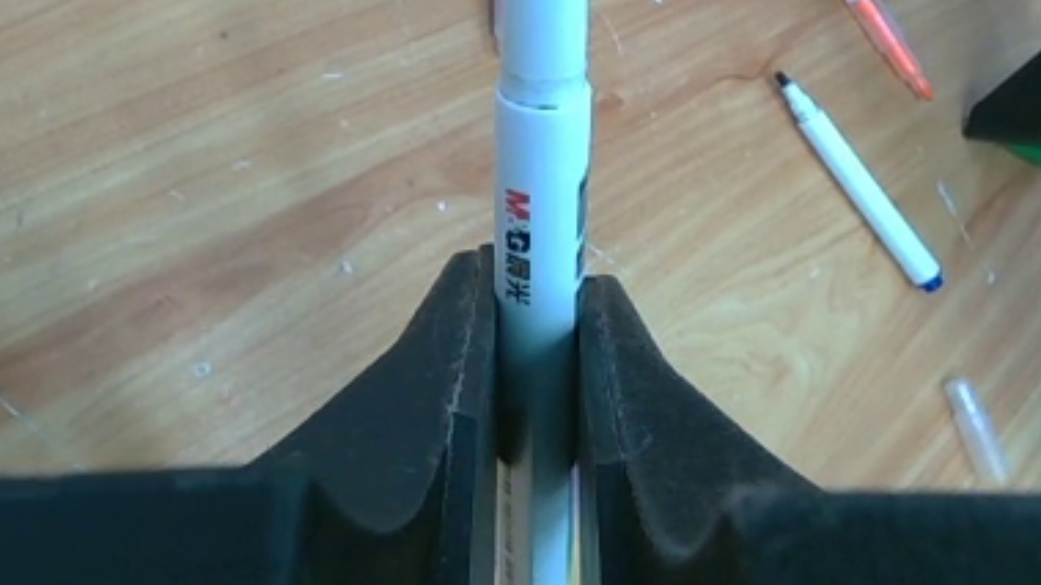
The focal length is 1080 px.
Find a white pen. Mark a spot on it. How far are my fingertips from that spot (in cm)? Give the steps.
Where the fingertips would meet: at (541, 289), depth ~ 14.9 cm
White pen: at (825, 138), depth ~ 33.5 cm
Forward = object depth - fingertip depth = 33.5 - 14.9 = 18.6 cm
Right of the fingertips ~ 8.8 cm
Down from the fingertips ~ -2.4 cm
Total distance = sqrt(forward**2 + right**2 + down**2) = sqrt(18.6**2 + 8.8**2 + (-2.4)**2) = 20.7 cm
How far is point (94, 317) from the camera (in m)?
0.211
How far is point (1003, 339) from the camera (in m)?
0.368
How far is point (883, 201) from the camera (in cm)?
33.9
